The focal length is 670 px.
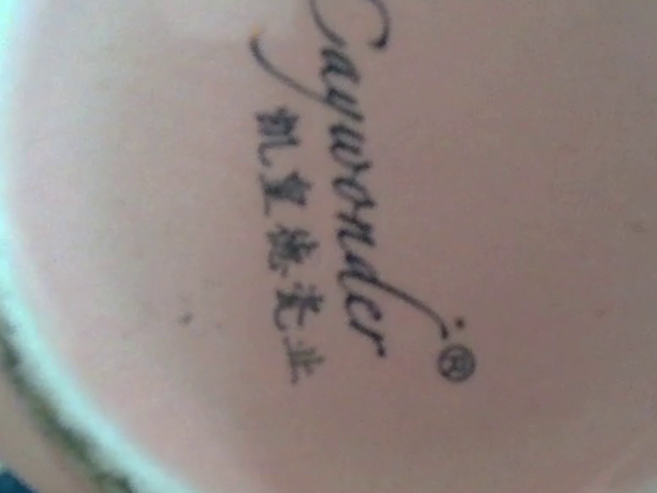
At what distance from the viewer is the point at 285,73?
57 millimetres

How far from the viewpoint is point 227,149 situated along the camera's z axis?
0.06 meters

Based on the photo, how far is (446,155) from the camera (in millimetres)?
56

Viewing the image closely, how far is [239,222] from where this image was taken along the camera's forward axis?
0.189 ft

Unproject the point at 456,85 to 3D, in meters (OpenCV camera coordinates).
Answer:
(0.011, -0.013, 0.056)

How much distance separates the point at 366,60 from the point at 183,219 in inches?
0.80

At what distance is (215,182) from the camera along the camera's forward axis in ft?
0.19

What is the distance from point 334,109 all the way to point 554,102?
0.060 ft

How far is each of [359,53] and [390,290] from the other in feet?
0.07

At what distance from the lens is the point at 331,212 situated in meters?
0.06

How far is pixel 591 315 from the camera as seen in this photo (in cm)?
5.4

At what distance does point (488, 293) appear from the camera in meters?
0.06

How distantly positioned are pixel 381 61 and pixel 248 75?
0.037ft

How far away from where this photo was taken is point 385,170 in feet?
0.19

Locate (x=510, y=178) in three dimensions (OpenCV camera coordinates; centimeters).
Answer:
(1.5, -0.6, 5.6)

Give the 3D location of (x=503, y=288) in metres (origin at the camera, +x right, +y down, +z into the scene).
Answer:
(0.015, 0.004, 0.055)
